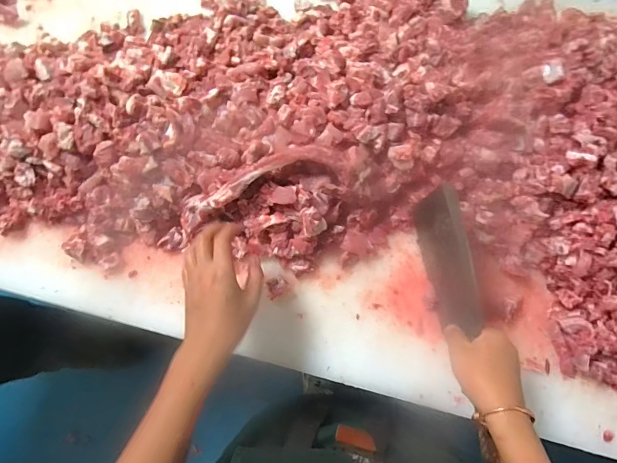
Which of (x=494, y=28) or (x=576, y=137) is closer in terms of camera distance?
(x=576, y=137)

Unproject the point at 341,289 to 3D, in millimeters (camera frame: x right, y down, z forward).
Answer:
(53, 90, 564)

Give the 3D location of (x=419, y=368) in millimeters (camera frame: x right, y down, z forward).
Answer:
(164, 201, 531)

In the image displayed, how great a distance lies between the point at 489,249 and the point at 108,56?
68.5 cm

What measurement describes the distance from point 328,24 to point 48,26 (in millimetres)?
498

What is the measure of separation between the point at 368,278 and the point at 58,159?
0.495 metres

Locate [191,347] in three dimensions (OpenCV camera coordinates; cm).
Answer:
(-13.0, 13.0, 40.8)

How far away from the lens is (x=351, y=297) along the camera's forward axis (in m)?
0.560

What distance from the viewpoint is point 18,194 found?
0.554 metres

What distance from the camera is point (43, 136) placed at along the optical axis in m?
0.529

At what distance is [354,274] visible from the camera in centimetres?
56.7

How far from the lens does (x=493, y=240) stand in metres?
0.544

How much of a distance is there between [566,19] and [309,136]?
0.438 m

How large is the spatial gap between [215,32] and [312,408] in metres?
0.620

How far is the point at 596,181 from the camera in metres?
0.483

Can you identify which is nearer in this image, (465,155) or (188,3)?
(465,155)

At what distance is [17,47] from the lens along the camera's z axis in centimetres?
60.6

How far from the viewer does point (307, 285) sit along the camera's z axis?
56.4 centimetres

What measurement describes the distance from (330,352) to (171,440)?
0.246 meters

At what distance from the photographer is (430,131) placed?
1.779 ft

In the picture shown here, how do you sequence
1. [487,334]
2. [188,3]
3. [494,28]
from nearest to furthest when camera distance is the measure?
[487,334] < [494,28] < [188,3]

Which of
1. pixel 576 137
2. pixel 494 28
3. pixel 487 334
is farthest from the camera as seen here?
pixel 494 28
